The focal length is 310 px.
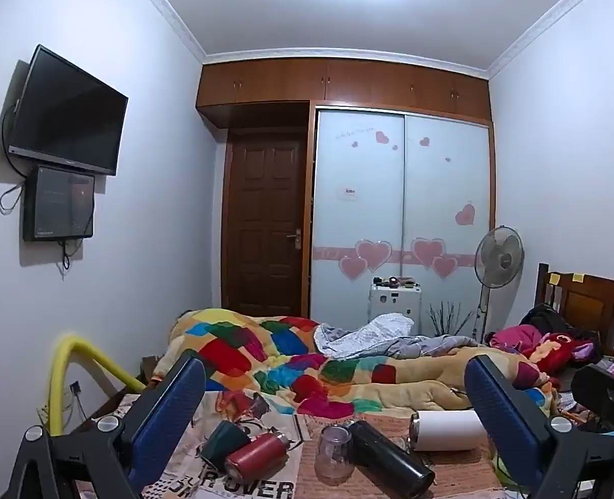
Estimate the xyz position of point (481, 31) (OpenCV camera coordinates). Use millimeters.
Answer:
(1216, -1644, 1599)

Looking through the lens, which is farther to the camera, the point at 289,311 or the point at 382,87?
the point at 289,311

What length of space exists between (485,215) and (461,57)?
1.414m

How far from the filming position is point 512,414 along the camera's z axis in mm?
69

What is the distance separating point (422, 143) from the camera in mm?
2295

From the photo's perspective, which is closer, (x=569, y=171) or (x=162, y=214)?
(x=569, y=171)

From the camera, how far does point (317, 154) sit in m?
2.392

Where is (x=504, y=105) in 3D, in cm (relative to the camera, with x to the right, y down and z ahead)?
(157.3, -122.1, 197.3)

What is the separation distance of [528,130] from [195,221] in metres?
2.803

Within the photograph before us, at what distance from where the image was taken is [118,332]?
1.507 m

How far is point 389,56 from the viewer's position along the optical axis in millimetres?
2236

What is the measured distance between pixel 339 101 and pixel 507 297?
203.2cm

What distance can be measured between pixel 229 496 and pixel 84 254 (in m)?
1.354

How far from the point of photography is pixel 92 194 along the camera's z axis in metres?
1.203

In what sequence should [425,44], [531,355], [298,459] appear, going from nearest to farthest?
1. [298,459]
2. [531,355]
3. [425,44]

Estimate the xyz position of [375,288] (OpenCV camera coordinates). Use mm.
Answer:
(465, 264, 2088)

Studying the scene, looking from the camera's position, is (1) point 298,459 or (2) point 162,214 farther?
(2) point 162,214

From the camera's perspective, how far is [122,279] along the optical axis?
1594 millimetres

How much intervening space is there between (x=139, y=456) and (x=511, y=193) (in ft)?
8.381

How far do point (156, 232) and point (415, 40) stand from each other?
95.84 inches

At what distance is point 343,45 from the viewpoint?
2.204 m

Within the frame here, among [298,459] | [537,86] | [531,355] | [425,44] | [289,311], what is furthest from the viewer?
[289,311]

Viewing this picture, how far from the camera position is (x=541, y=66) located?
1.363 m
